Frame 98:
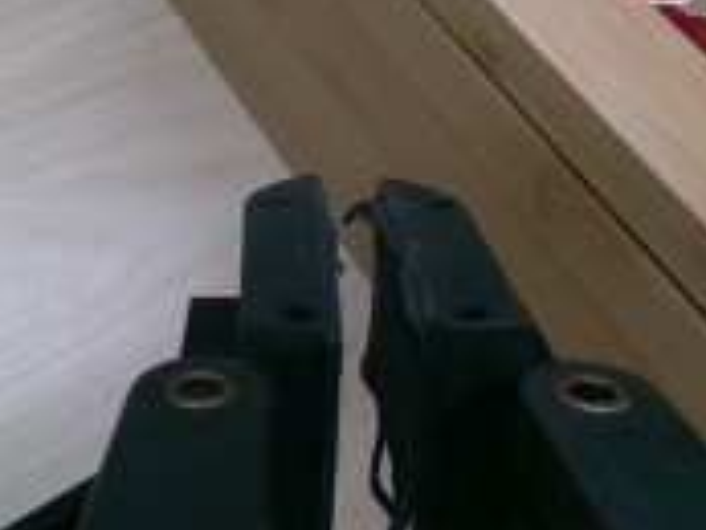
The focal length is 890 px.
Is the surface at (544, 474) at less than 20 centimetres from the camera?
Yes

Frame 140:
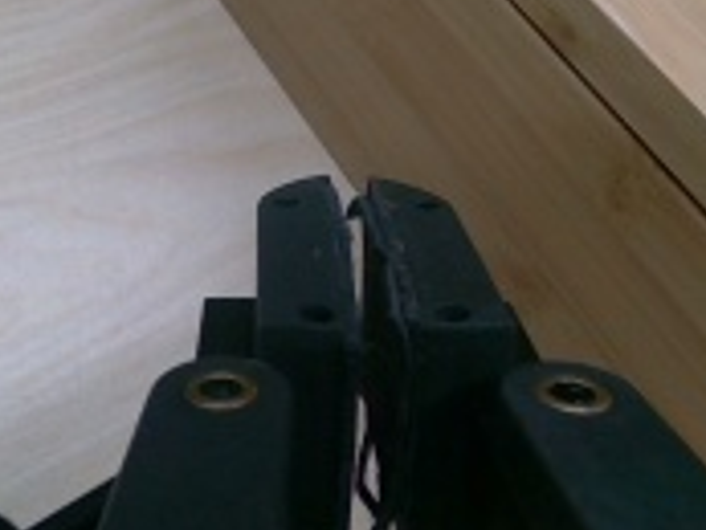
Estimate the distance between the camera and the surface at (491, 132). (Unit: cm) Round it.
16 centimetres

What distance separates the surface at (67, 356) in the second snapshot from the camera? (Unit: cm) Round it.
17 centimetres

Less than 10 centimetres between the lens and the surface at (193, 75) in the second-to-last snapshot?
No

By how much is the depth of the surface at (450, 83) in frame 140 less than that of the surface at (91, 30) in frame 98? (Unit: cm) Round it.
7 centimetres

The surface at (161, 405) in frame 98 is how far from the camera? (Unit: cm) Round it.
7 centimetres

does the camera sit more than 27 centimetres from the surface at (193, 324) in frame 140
No

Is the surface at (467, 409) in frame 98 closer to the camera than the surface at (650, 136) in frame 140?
Yes

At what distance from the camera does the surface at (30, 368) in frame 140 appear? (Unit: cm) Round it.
17 centimetres

